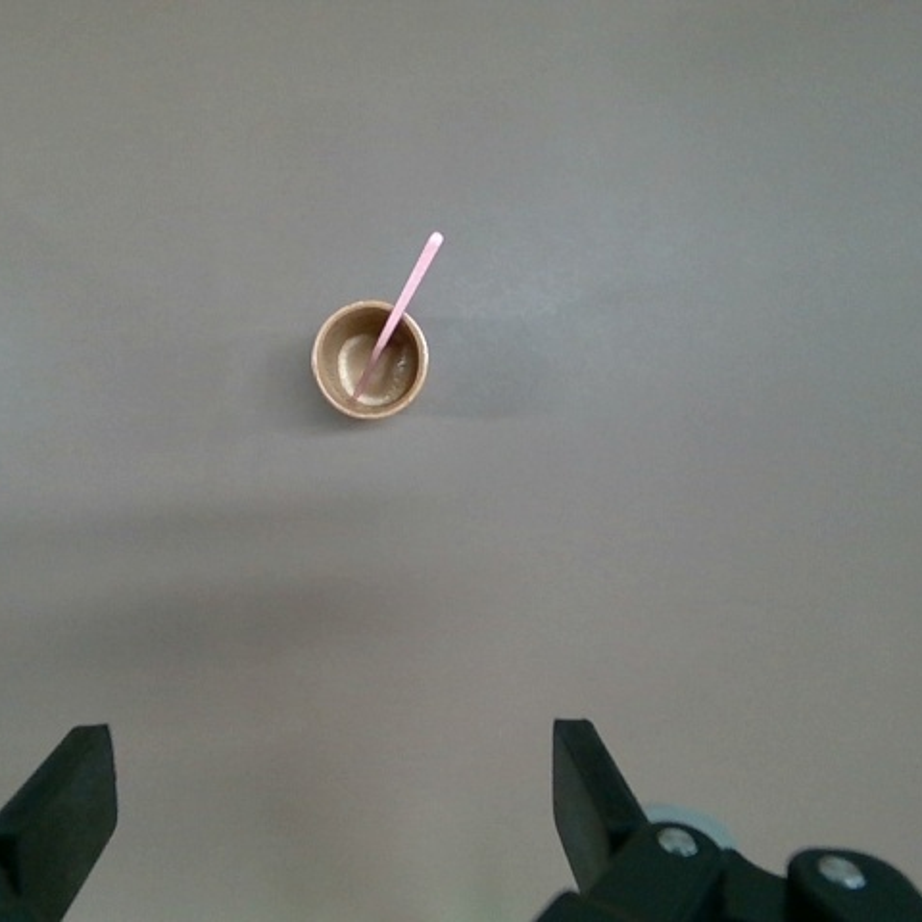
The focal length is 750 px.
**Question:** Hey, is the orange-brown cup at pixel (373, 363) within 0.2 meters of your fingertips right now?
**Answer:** no

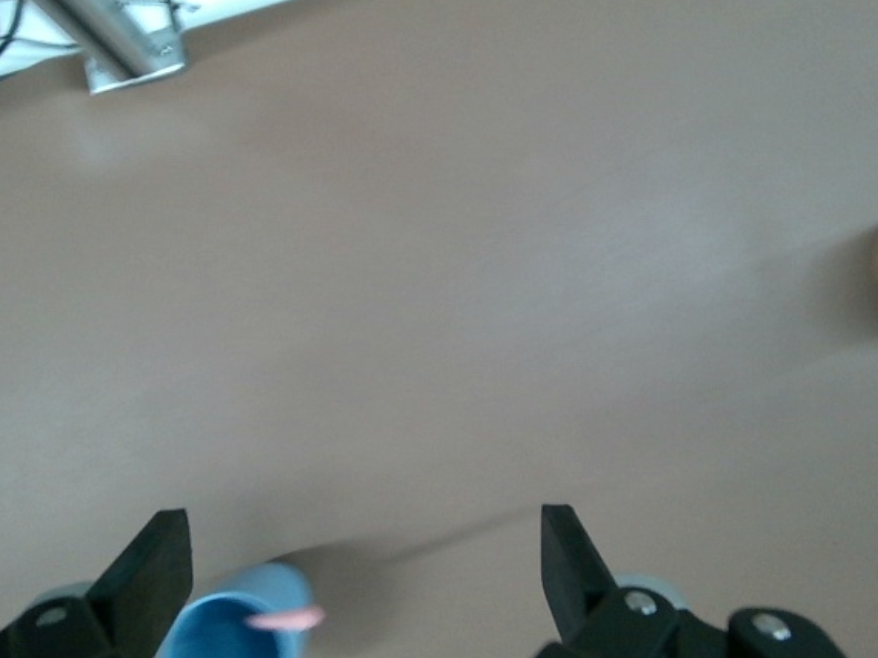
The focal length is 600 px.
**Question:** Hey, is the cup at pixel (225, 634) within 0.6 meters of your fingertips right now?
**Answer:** yes

